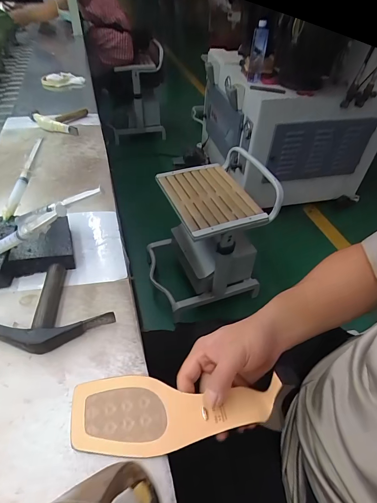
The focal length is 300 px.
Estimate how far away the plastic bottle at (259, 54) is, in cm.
134.0
